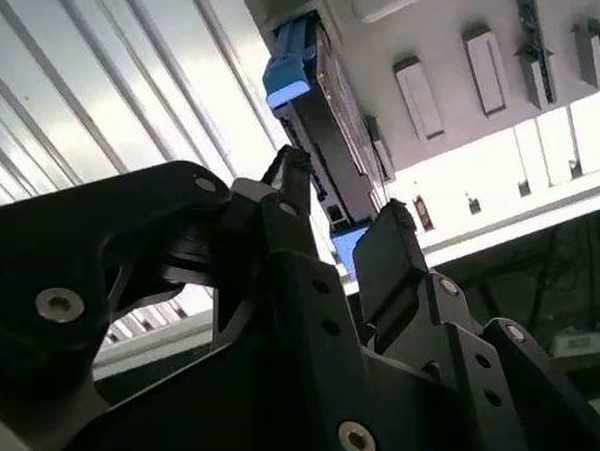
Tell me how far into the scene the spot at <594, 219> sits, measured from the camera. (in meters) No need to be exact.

around 1.32 meters

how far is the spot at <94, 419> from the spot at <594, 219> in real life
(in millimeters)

around 1512 millimeters

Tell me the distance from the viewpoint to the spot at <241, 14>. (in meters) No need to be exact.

around 0.32 meters

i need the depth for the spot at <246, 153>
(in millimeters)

around 373 millimeters

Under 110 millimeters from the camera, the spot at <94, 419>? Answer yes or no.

yes

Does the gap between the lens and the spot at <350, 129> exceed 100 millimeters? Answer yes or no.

yes

